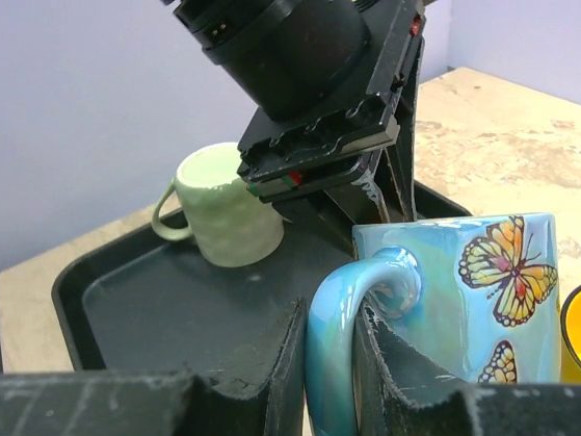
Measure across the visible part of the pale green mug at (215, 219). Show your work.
Physical span ≈ 10.7 cm
Edge pixels: (180, 164), (244, 265)
Span in the image = sqrt((244 - 180)^2 + (265 - 164)^2) = 120 px
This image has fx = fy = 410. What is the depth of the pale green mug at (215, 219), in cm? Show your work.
Depth = focal length * physical span / span in the image = 410 * 10.7 / 120 = 36.6 cm
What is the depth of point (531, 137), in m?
0.495
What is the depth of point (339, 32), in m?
0.148
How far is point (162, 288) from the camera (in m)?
0.382
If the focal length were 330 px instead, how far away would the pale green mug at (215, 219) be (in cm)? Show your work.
Depth = focal length * physical span / span in the image = 330 * 10.7 / 120 = 29.4 cm
